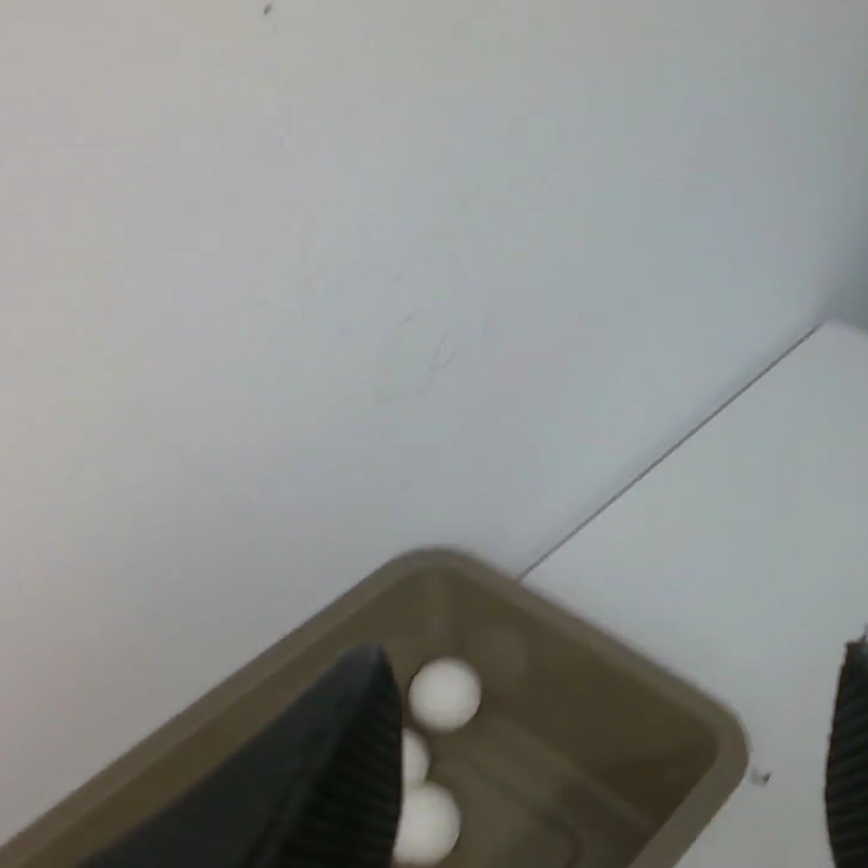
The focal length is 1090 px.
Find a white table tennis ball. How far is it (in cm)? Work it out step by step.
Pixel: (444, 688)
Edges: (444, 657), (444, 732)
Size in pixels = 732 - 657 = 75 px
True size ~ 4.1 cm
Depth = focal length * true size / size in pixels = 1090 * 4.1 / 75 = 59.6 cm
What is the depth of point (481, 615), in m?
0.609
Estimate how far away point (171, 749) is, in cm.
50.9
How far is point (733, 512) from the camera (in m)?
0.772
